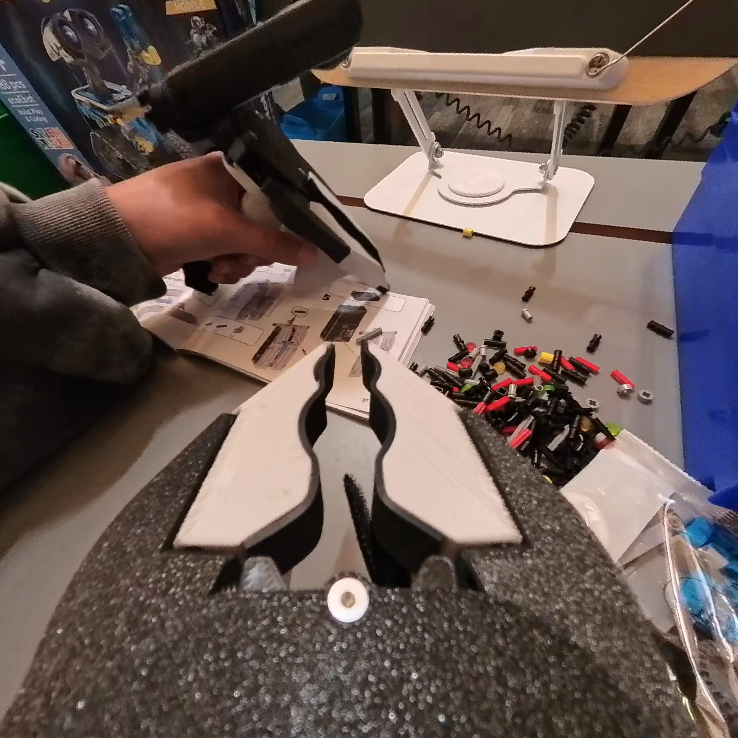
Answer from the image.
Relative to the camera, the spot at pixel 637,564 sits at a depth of 167 mm.
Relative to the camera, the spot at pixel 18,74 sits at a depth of 367 mm.
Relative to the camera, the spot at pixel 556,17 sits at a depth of 236 mm.
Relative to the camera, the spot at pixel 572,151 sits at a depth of 1975 mm.
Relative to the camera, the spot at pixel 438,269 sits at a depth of 333 mm.
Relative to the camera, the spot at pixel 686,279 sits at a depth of 276 mm.
